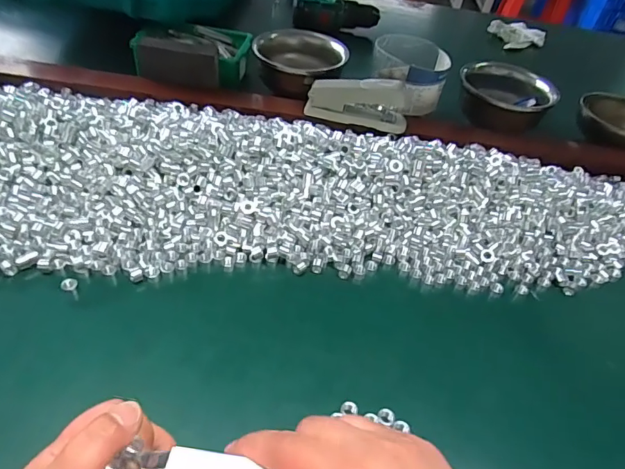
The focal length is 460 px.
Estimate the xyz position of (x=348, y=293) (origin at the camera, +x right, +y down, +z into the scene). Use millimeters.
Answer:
(33, 53, 420)

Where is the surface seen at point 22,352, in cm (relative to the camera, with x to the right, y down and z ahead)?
(-21.2, 8.6, 34.0)

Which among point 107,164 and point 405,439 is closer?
point 405,439

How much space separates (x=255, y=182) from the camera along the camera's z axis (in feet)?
1.50

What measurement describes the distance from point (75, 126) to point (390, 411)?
0.39 metres

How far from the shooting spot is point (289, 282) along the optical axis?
42.0cm

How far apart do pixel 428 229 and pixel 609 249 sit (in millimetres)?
192

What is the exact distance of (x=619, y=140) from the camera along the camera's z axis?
2.094 feet

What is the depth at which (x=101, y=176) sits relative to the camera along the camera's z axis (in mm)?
447

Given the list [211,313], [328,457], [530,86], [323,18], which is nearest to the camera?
[328,457]

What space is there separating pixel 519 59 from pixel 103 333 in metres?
0.93

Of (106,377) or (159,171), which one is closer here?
(106,377)

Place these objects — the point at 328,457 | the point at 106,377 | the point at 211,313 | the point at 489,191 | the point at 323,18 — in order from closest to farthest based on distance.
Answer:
1. the point at 328,457
2. the point at 106,377
3. the point at 211,313
4. the point at 489,191
5. the point at 323,18

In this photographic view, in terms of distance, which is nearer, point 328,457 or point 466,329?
point 328,457

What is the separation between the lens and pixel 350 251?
17.30 inches

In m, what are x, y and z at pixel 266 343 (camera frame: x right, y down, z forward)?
(-0.037, 0.086, 0.369)

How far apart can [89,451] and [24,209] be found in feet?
0.93

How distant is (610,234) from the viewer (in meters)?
0.50

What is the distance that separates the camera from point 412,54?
0.63 m

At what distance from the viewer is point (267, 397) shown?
0.33 metres

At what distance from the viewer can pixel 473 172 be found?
1.632 feet

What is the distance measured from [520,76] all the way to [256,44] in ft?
1.20

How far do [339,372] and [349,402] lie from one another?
3.0 centimetres
